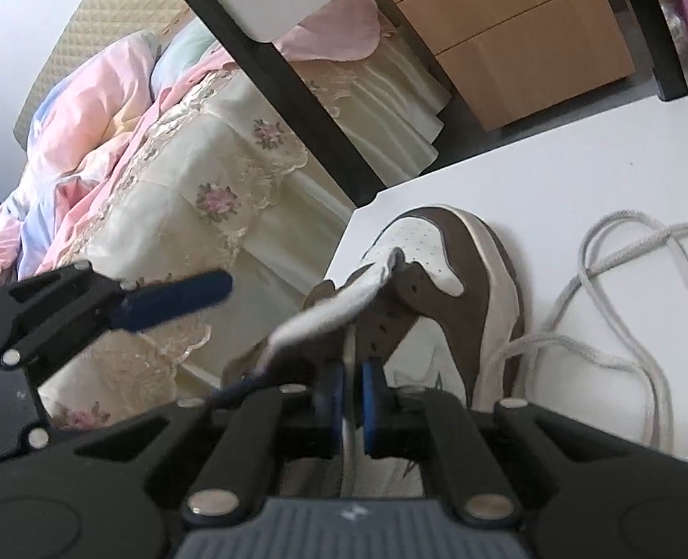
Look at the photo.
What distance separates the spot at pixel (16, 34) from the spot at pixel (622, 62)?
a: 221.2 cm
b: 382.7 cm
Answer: a
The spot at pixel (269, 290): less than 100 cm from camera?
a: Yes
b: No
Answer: a
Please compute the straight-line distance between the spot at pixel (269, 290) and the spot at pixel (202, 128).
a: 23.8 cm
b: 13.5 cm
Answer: a
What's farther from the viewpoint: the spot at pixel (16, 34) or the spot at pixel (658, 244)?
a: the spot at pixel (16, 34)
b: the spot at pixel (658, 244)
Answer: a
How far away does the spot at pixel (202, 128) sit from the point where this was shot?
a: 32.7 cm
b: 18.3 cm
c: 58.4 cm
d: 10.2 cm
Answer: c
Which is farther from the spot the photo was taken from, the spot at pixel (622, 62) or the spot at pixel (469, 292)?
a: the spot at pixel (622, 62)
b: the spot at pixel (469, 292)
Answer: a
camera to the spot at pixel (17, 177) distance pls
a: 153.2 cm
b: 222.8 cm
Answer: b
